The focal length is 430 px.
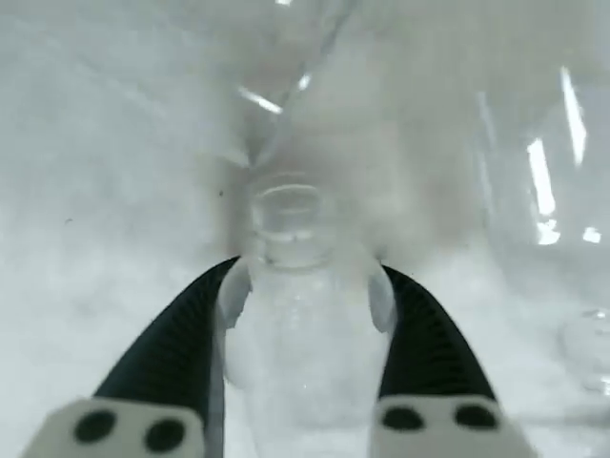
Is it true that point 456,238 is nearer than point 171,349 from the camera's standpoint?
No

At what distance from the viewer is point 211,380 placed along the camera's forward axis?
9.2 centimetres

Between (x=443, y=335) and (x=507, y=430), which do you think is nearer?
(x=507, y=430)

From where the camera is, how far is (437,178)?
12.9 centimetres

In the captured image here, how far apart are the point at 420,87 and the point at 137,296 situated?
110 mm

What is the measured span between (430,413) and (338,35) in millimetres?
89

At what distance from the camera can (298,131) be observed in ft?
0.400

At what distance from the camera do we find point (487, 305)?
0.148 metres

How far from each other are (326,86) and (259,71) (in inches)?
0.71

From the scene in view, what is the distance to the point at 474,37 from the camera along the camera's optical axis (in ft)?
0.362

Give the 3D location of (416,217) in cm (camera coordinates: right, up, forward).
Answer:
(3.2, 0.4, 13.4)

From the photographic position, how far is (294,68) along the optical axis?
11.3 cm

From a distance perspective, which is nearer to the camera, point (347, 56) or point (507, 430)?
point (507, 430)

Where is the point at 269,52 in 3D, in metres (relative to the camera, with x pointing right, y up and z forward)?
(-0.011, 0.046, 0.111)

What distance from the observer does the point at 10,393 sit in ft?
0.531

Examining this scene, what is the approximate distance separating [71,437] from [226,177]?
0.077 metres

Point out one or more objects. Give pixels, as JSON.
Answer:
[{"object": "clear bottle", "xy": [295, 353]}]

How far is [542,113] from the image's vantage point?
11.9 cm
